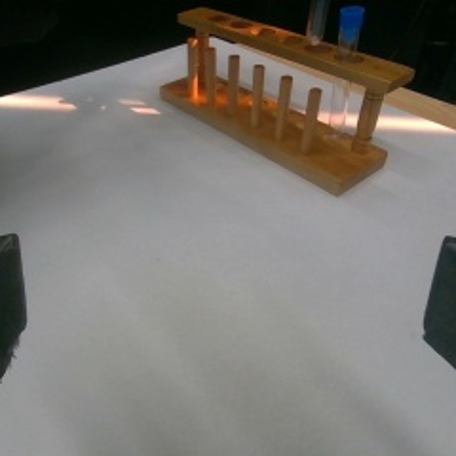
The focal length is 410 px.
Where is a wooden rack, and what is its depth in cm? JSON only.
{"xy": [335, 158], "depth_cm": 34.5}
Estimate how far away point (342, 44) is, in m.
0.31
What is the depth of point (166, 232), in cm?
30.5
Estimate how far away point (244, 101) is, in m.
0.43
